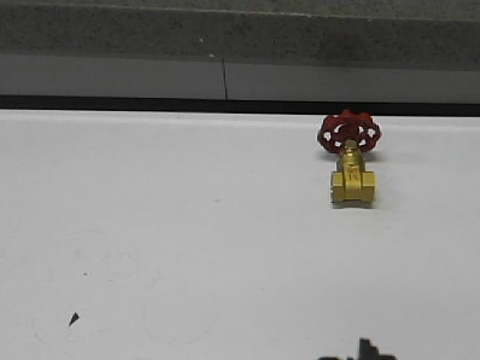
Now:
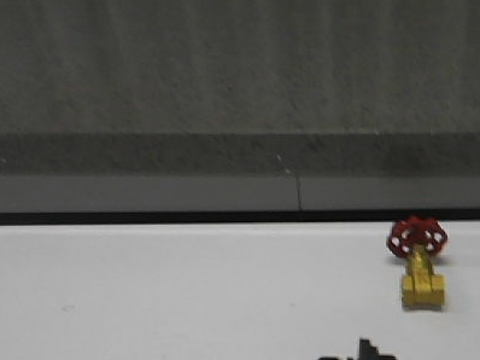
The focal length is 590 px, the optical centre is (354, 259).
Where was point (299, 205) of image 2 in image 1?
[225, 94]
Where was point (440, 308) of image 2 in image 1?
[370, 205]
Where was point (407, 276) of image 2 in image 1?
[337, 172]
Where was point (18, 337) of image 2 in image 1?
out of view
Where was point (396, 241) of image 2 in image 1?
[327, 135]
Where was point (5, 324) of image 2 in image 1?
out of view
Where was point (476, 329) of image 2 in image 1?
[405, 227]
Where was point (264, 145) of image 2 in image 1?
[184, 24]
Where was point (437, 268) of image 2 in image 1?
[368, 165]
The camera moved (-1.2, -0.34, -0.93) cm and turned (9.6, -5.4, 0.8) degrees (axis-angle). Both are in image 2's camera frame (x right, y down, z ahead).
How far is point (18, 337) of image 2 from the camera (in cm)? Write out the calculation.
In image 1: out of view, so can't triangulate
Estimated depth ≈ 46.1 cm
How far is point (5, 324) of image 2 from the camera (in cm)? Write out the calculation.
In image 1: out of view, so can't triangulate
Estimated depth ≈ 47.3 cm
